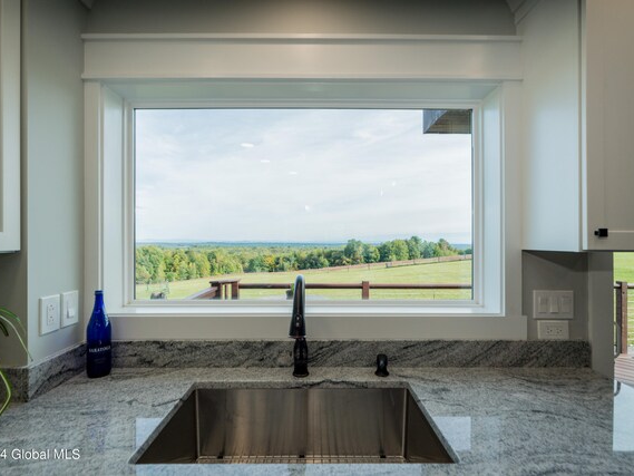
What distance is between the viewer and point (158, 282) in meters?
1.57

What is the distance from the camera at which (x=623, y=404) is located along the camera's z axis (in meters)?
1.02

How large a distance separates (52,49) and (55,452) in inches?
49.6

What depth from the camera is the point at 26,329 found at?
1082 millimetres

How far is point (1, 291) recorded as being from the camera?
109 centimetres

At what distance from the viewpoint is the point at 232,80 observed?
136cm

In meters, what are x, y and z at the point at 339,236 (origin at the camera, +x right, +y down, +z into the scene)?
(0.10, -0.01, 1.57)

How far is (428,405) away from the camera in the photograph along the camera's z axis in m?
1.04

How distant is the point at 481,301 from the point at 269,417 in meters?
1.03

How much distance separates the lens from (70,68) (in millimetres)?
1280

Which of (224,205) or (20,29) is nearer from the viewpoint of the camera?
(20,29)

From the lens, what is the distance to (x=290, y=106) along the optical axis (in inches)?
60.2

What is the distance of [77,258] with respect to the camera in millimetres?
1307

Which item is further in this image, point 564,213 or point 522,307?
point 522,307

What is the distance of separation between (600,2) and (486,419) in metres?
1.29

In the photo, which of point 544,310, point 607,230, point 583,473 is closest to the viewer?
point 583,473

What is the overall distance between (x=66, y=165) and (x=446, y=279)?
1618 millimetres

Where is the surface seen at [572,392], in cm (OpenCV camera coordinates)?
(85, 52, 110)

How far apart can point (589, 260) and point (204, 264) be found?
5.38 ft

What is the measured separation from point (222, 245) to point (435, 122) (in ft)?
3.74

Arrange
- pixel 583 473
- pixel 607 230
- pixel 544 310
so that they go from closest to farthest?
1. pixel 583 473
2. pixel 607 230
3. pixel 544 310

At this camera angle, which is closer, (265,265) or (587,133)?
(587,133)

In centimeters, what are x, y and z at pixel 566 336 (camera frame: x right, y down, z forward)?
(100, 39, 133)
